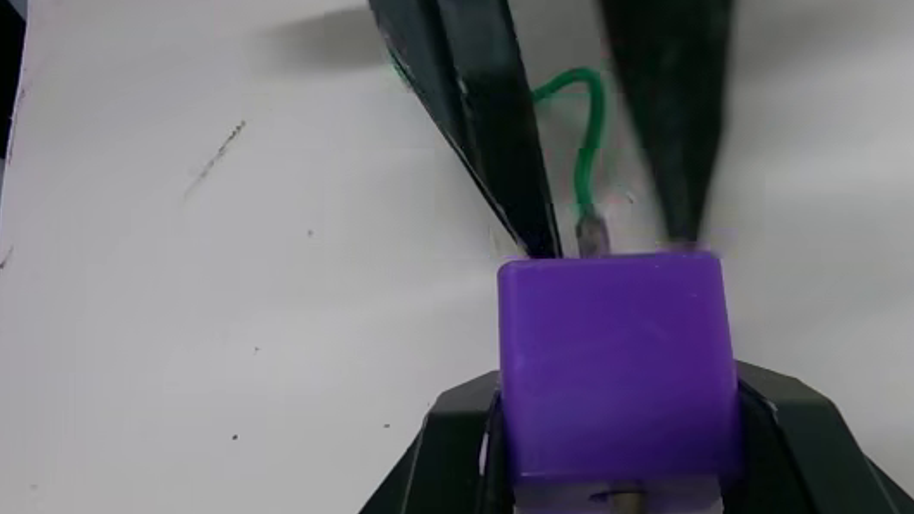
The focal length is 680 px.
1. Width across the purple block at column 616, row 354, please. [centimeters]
Looks like 2.8 cm.
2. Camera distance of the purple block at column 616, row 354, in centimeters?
Depth: 8.1 cm.
